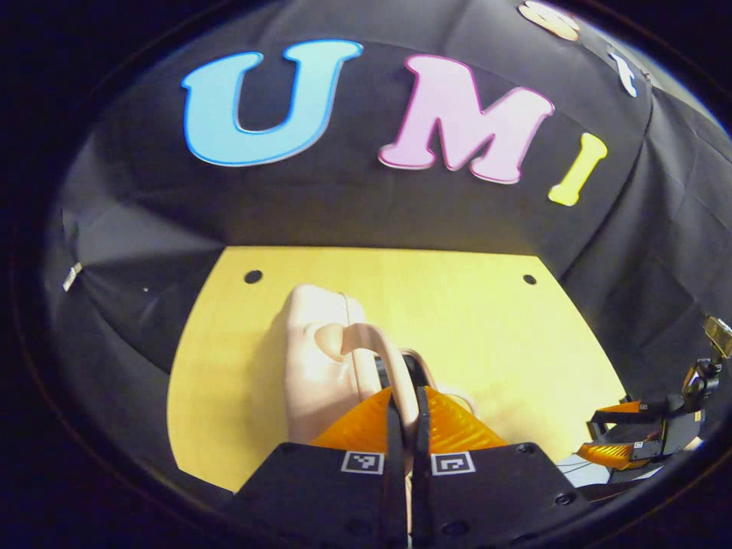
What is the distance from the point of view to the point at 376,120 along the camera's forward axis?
0.40 metres

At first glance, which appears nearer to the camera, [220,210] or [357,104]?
[357,104]

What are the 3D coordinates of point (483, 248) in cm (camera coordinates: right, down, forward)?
(35.0, -9.0, 66.6)

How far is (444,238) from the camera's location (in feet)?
2.11

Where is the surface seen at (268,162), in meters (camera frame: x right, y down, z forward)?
(-0.222, -0.272, 0.450)

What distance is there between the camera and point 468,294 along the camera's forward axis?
1.830 feet

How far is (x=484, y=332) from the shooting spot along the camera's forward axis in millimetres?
470

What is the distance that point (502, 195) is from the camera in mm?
519

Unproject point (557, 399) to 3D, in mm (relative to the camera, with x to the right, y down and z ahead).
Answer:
(377, 300, 321)

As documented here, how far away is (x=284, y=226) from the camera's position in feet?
2.00

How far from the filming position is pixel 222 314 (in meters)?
0.53

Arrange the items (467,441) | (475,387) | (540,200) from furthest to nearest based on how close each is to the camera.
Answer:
(540,200) > (475,387) > (467,441)

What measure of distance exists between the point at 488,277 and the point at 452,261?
0.11m

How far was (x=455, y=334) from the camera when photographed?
1.532ft

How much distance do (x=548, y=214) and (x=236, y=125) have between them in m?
0.84

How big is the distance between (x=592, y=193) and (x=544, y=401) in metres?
0.68

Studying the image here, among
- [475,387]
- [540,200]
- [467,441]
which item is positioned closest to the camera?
[467,441]

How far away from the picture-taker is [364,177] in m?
0.51

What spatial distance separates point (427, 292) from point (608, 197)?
0.70 meters

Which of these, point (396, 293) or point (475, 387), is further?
point (396, 293)

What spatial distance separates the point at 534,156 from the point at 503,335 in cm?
49.7

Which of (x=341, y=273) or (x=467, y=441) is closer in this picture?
(x=467, y=441)

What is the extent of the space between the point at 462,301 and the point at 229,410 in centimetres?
57.2
